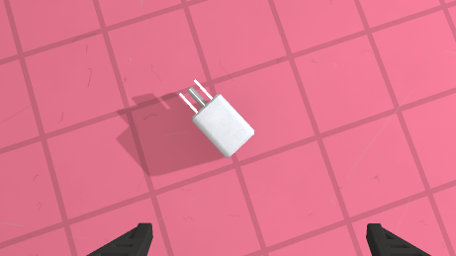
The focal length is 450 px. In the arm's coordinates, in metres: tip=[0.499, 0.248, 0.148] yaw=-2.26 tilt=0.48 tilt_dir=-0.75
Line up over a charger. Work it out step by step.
Charger: at (220, 122)
Going straight down, the gripper lands at: (253, 193)
Gap right in the picture ~ -0.021 m
Gap up in the picture ~ 0.046 m
Picture right, in the arm's axes = (cos(yaw), sin(yaw)) = (cos(-2.26), sin(-2.26)) = (-0.636, -0.772)
Picture up, in the arm's axes = (-sin(yaw), cos(yaw)) = (0.772, -0.636)
Move = gap right * picture right + gap up * picture up = -0.021 * (-0.636, -0.772) + 0.046 * (0.772, -0.636) = (0.049, -0.013) m
Target = tip + move = (0.499, 0.248) + (0.049, -0.013) = (0.548, 0.235) m
Distance to move = sqrt(0.049**2 + (-0.013)**2) = 0.051 m
Lined up to begin with (within 0.02 m)? 0.051 >= 0.02, so no
